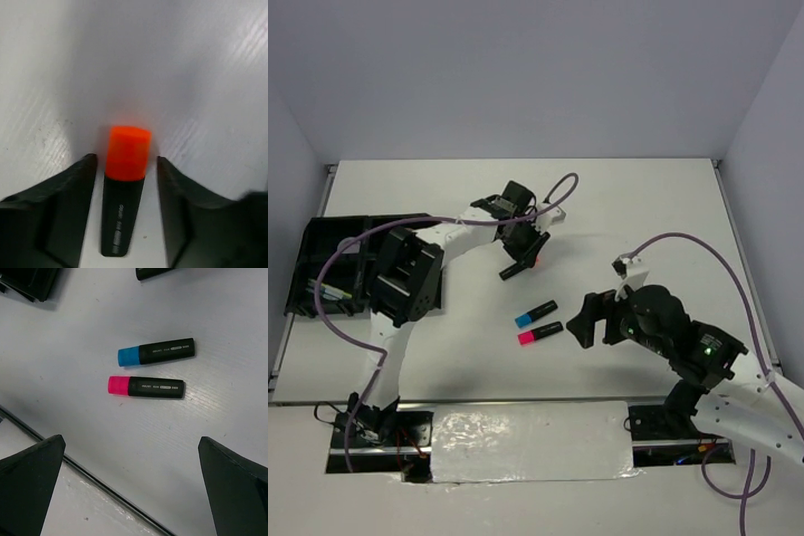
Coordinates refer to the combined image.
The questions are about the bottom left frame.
the blue highlighter seen at x=155, y=352 maximum length (inches) = 4
the blue highlighter seen at x=155, y=352 grasp width (inches) = 1
